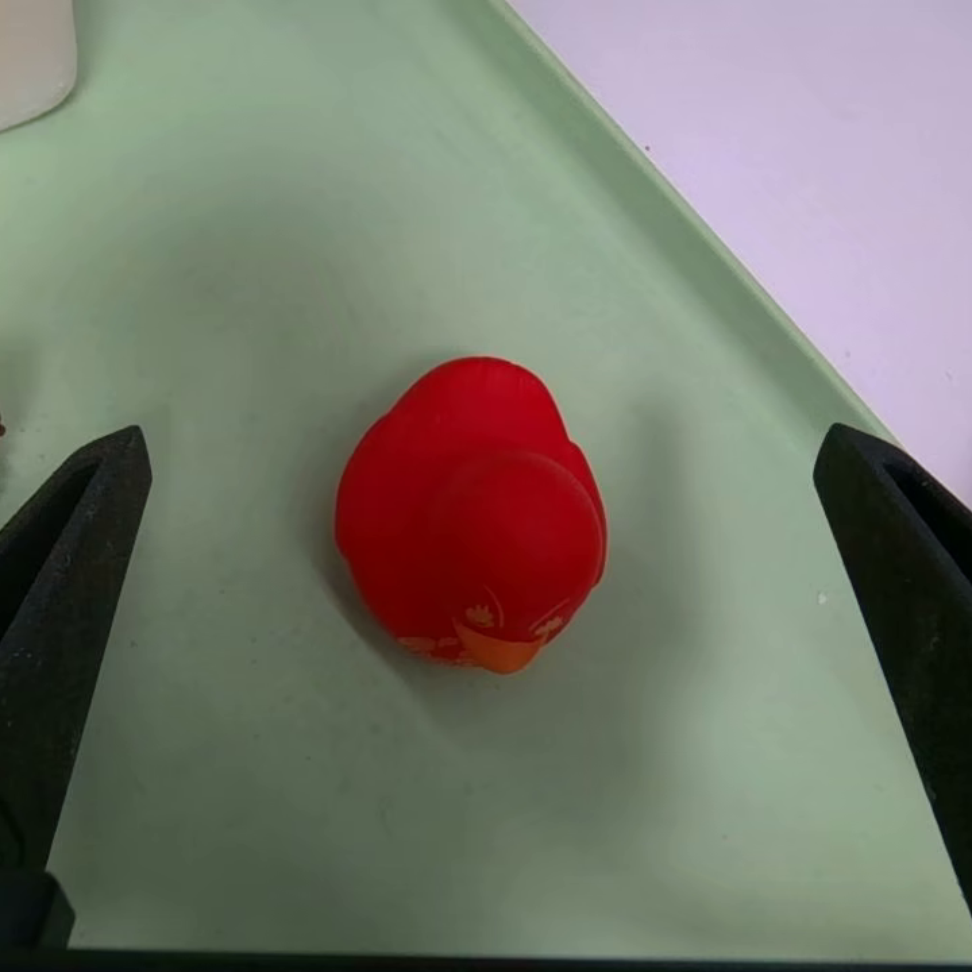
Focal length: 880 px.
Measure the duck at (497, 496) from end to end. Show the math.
Actual span ≈ 4.5 cm
Endpoints: (375, 619), (566, 428)
Span in pixels = √((566 − 375)² + (619 − 428)²) = 270 px
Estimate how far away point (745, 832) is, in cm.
15.9
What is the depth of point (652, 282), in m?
0.189
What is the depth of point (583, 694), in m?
0.159
